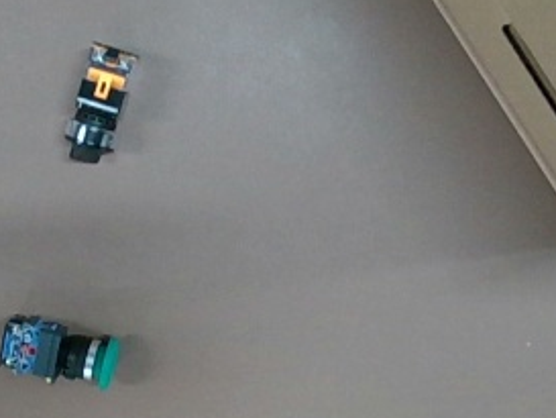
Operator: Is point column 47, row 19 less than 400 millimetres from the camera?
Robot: no
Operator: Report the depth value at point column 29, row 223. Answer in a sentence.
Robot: I'd say 535 millimetres.
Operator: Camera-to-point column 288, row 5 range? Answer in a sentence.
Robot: It's about 537 millimetres away.
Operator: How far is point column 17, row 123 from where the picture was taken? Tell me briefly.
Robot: Approximately 526 millimetres.
